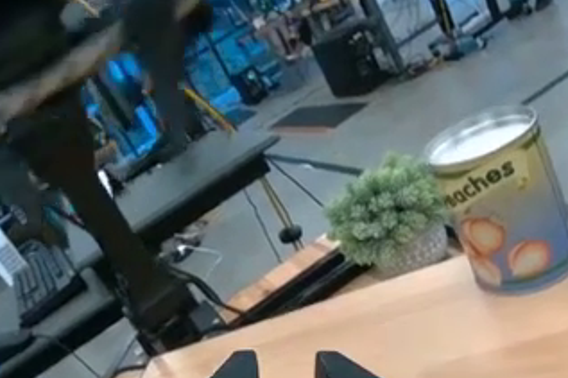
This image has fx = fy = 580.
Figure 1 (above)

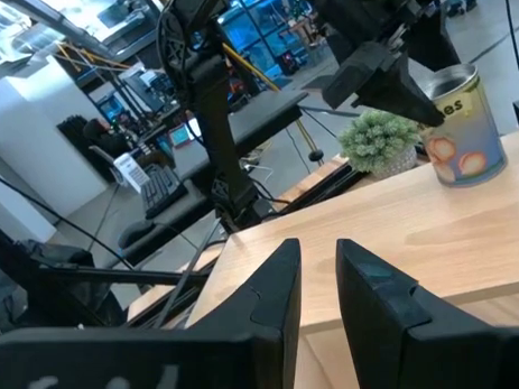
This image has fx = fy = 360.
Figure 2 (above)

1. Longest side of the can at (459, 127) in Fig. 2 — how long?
~11.4cm.
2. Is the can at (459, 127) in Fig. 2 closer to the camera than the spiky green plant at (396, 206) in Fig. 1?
Yes.
